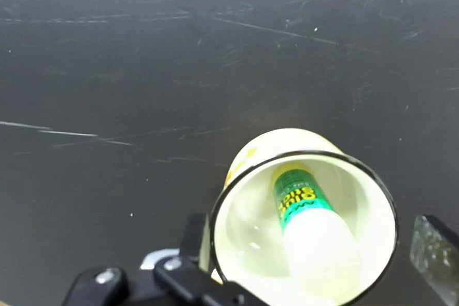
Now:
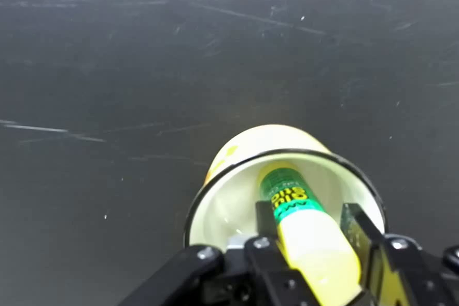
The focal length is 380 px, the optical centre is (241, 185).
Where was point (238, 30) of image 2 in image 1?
[255, 41]
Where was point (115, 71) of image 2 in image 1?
[141, 80]
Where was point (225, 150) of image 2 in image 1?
[245, 152]
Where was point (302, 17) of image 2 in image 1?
[315, 29]
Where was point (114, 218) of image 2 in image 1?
[139, 216]
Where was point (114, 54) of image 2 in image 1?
[141, 64]
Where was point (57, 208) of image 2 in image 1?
[86, 208]
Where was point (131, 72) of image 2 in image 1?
[156, 81]
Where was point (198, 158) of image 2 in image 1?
[219, 160]
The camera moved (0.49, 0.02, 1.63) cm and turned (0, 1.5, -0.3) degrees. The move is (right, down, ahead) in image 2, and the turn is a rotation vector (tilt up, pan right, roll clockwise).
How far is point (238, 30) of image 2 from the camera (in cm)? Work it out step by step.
Same point in image 1: (255, 41)
Lens distortion: small
Without the rotation = (255, 41) rotated by (0, -1.5, 0.3) degrees = (246, 41)
Shift in y = 41 − 30 = 11 px
Pixels from centre = 41 − 185 = -144 px
Depth = (focal length × move down − pixels from centre × move ahead) / shift = (380 × 0.02 − (-144) × 1.63) / 11 = (7.6 − (-234.72)) / 11 = 242.32 / 11 = 22.0 cm
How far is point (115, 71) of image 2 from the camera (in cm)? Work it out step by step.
Same point in image 1: (141, 80)
Lens distortion: small
Without the rotation = (141, 80) rotated by (0, -1.5, 0.3) degrees = (131, 79)
Shift in x = 131 − 115 = 16 px
Pixels from centre = 131 − 241 = -110 px
Depth = (focal length × move right − pixels from centre × move ahead) / shift = (380 × 0.49 − (-110) × 1.63) / 16 = (186.2 − (-179.3)) / 16 = 365.5 / 16 = 22.8 cm
